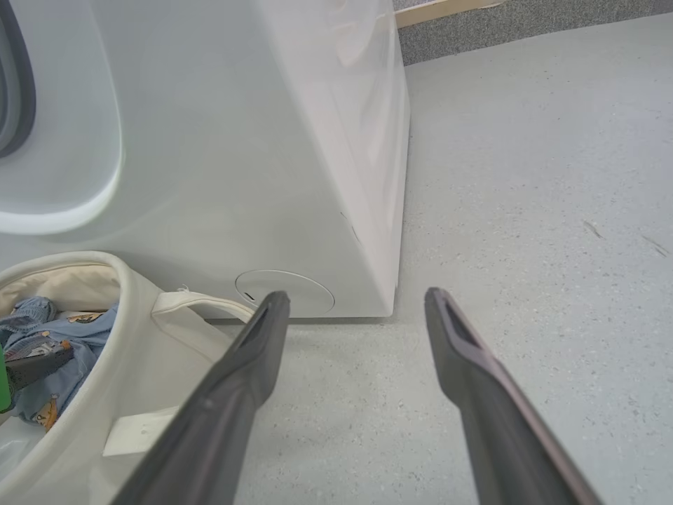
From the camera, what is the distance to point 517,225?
45.0 cm

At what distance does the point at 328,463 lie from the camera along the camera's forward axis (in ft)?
1.147

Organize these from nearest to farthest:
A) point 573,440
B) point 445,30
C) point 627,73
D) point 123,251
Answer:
point 573,440 < point 123,251 < point 627,73 < point 445,30

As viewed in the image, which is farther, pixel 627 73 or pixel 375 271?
pixel 627 73

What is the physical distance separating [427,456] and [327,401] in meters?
0.119

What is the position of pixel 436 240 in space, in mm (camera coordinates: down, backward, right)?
(-16, -476, 138)

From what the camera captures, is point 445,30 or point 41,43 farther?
point 445,30

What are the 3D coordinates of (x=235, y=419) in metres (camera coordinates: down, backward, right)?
(0.033, -0.070, -0.020)

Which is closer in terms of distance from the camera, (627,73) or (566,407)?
(566,407)

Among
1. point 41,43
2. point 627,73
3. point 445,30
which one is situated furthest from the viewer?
point 445,30

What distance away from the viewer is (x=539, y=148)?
1.714 ft

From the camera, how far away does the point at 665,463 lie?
0.261m

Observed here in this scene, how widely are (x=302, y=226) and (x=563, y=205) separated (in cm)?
37.5

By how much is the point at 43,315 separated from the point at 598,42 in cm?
101.4

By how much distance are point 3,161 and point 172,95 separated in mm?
226

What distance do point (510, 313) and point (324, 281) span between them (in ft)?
0.712

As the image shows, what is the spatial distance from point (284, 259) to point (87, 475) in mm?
210

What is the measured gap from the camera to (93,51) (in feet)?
0.644

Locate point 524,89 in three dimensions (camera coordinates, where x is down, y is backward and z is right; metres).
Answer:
(-0.306, -0.620, 0.351)

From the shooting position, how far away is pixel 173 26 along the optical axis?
0.164m

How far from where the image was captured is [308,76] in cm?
20.5

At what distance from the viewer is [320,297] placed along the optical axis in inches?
14.78

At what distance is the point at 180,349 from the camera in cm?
34.4
